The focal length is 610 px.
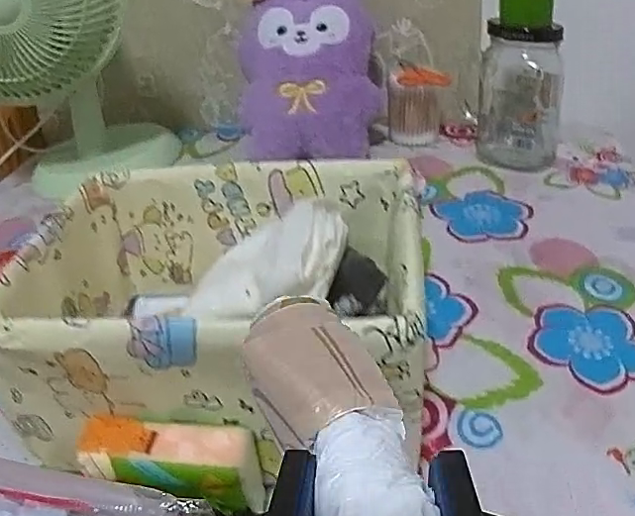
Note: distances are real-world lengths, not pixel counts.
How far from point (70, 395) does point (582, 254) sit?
36.0 cm

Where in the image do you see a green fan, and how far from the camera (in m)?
(21, 5), 0.445 m

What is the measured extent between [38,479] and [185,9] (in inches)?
25.36

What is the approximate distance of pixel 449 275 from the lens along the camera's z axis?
16.23 inches

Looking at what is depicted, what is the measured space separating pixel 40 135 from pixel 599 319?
2.322ft

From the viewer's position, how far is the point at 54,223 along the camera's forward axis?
31.1 centimetres

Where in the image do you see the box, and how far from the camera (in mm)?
[199, 352], 222 mm

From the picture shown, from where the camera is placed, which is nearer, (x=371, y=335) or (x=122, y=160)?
(x=371, y=335)

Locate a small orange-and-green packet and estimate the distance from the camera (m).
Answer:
[169,451], 0.226 m

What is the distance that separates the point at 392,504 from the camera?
3.84 inches

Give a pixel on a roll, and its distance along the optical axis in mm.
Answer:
[348, 431], 116 mm

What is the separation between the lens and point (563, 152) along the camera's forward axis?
23.56 inches

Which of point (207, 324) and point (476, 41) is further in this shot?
point (476, 41)

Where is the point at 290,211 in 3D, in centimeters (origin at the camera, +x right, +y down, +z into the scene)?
(-1.4, -2.5, 32.1)

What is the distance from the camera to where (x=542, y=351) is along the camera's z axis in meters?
0.336

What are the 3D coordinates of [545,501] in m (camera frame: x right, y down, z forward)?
(0.103, 0.110, 0.247)

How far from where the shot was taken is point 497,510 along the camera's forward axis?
9.73 inches

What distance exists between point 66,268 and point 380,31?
471 millimetres

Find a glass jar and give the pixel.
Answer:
[521, 94]

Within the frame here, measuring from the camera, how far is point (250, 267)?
31.0 cm

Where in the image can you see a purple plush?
(313, 74)

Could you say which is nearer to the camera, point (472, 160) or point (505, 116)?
point (505, 116)

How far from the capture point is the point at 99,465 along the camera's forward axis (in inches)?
8.94
